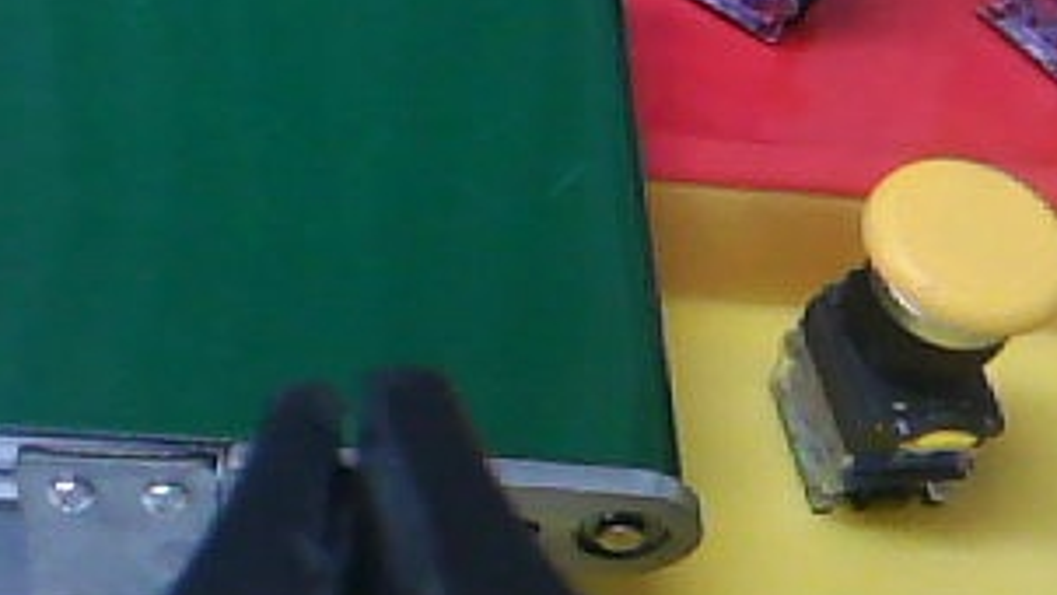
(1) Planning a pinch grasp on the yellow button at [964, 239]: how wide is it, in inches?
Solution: About 1.5 in.
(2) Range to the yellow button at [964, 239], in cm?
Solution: About 31.4 cm.
